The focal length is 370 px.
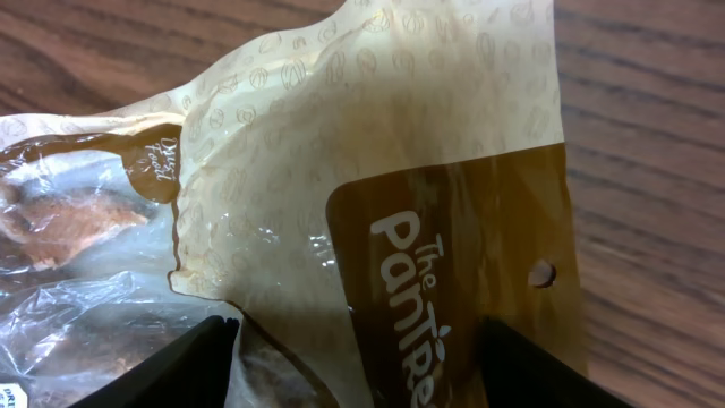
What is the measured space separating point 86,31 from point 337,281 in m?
0.106

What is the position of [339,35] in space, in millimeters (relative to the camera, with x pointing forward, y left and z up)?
(95, 5, 43)

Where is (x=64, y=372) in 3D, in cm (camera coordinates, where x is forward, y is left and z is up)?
(10.9, 8.9, -5.1)

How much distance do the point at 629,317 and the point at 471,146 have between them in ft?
0.207

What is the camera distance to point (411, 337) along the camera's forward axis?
8.8 centimetres

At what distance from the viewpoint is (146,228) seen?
10.6 centimetres

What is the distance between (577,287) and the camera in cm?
9.9

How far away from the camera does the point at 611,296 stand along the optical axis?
0.098 meters

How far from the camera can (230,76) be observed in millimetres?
100

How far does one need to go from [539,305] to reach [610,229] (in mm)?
27

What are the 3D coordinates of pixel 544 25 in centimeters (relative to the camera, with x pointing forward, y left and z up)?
(9.2, -4.7, 4.4)

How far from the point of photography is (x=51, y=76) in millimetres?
113

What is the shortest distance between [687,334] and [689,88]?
6.3cm

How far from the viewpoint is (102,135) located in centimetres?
10.9

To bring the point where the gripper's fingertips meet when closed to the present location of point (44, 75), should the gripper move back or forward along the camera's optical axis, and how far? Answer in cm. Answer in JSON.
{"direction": "forward", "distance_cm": 1.8}

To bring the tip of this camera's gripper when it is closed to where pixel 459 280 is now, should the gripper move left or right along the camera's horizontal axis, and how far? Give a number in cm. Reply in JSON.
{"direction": "right", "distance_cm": 2.6}

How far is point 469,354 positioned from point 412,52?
78 mm

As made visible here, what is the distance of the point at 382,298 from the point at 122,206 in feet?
0.263

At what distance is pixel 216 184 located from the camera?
95 mm

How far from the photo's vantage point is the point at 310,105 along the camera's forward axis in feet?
0.294

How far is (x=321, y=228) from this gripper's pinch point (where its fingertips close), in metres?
0.031

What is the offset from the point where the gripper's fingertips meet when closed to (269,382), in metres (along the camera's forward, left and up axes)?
(0.002, 0.024, -0.013)
